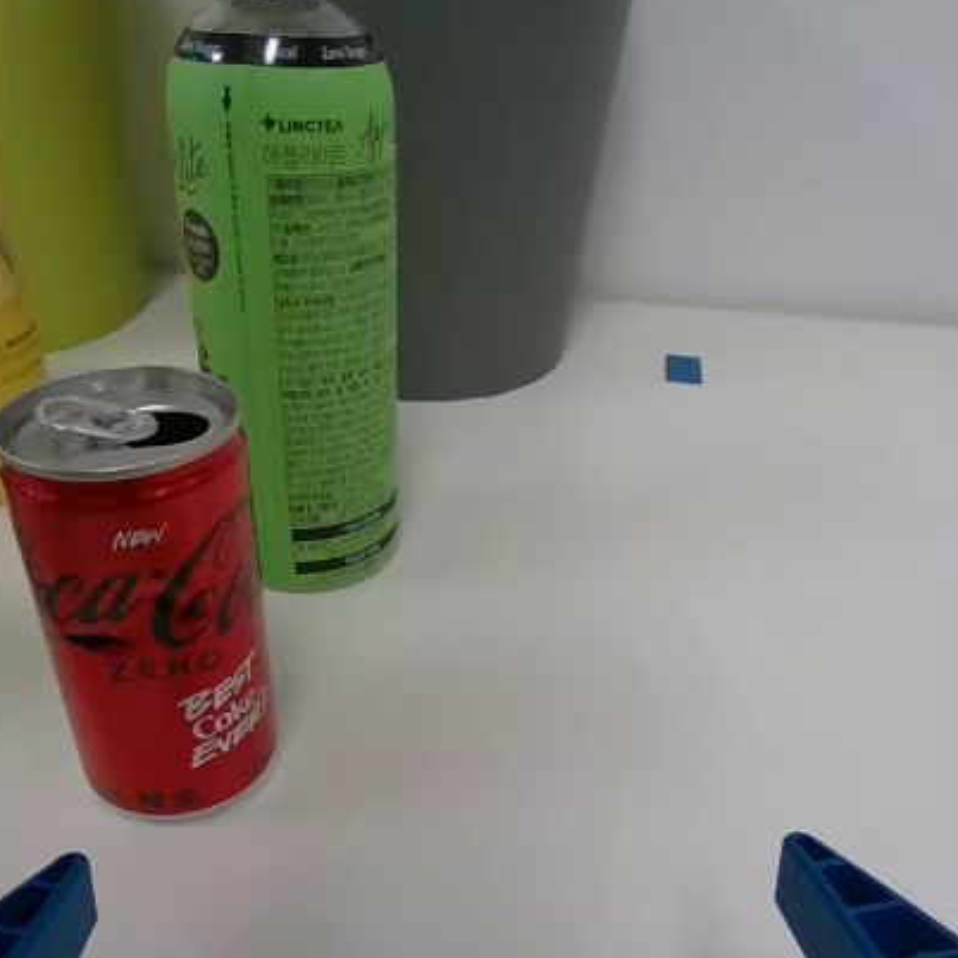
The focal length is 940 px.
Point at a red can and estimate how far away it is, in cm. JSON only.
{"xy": [141, 599], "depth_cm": 19.9}
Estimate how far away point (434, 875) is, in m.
0.232
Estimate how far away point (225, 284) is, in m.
0.264
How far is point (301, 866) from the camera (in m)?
0.233
